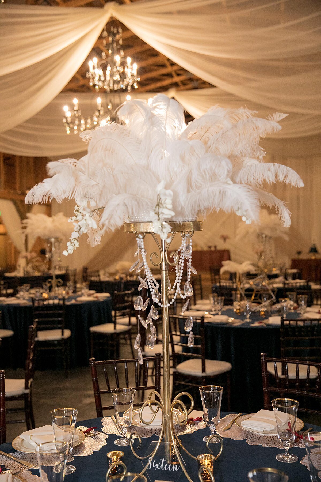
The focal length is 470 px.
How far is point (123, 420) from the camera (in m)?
1.763
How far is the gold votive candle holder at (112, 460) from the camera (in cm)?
166.3
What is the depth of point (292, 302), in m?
5.477
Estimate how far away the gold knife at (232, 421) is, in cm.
207.8
